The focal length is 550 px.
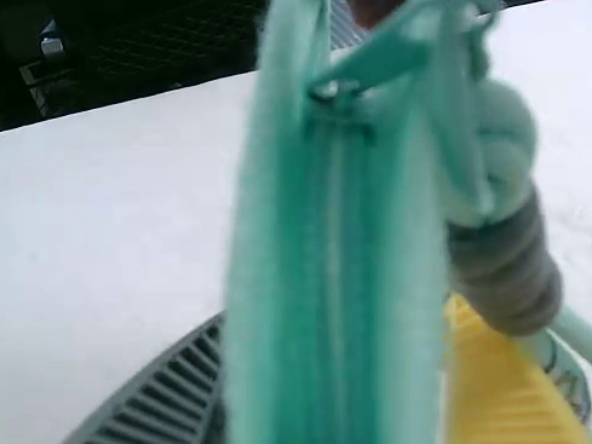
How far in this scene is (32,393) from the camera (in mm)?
272

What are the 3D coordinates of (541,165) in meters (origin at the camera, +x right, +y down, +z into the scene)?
(0.163, -0.038, 0.362)

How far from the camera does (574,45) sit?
18.52 inches

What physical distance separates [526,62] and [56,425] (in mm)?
430

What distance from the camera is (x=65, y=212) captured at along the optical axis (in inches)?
14.44

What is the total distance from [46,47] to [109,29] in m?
0.092

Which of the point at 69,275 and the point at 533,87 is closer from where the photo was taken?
the point at 69,275

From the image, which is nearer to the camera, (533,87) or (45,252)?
(45,252)

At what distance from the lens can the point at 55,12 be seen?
0.678 m

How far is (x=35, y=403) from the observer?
0.268m

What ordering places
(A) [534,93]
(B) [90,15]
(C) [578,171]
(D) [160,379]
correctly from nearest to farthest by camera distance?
(D) [160,379], (C) [578,171], (A) [534,93], (B) [90,15]

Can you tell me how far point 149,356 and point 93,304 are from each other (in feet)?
0.173

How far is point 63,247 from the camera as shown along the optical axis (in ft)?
1.128

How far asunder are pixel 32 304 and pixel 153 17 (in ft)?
1.654

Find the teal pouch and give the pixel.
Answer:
[333,278]

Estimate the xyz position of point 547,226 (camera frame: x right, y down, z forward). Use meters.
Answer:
(0.148, 0.003, 0.323)

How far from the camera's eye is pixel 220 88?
1.521ft

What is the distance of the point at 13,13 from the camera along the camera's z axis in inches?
51.82
